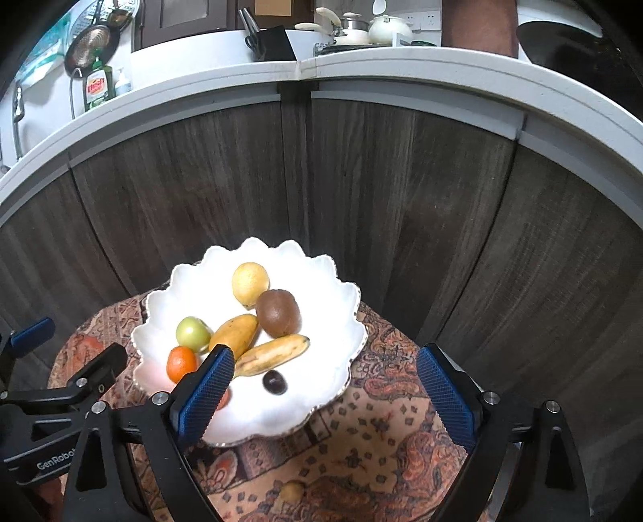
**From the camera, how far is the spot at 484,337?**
Somewhere near 266 millimetres.

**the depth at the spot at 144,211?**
Depth: 344 millimetres.

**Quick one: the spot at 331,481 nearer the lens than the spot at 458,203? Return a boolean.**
True

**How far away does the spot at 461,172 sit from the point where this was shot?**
Approximately 212 millimetres.

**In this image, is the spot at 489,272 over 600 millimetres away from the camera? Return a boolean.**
False

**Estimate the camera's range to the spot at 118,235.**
The depth is 333 millimetres.

